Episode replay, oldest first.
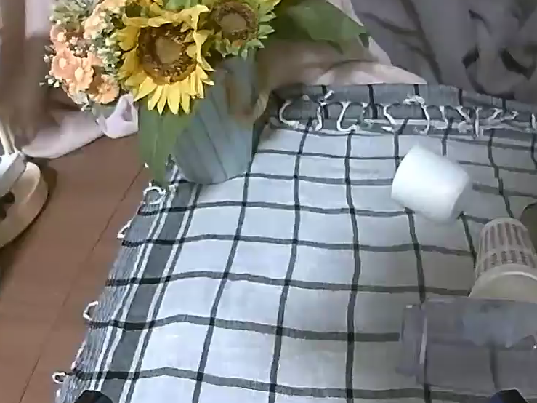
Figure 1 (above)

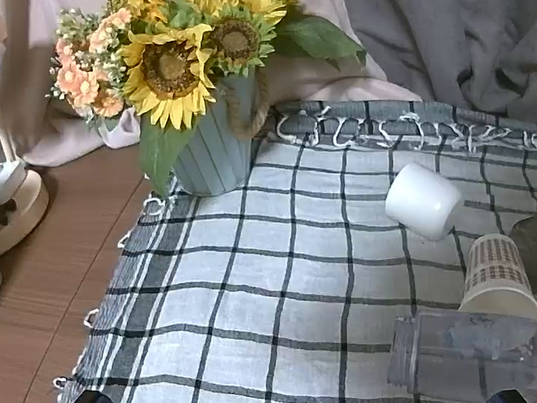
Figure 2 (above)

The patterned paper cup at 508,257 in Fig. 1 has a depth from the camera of 0.325 meters.
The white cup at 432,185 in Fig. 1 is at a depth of 0.413 meters.
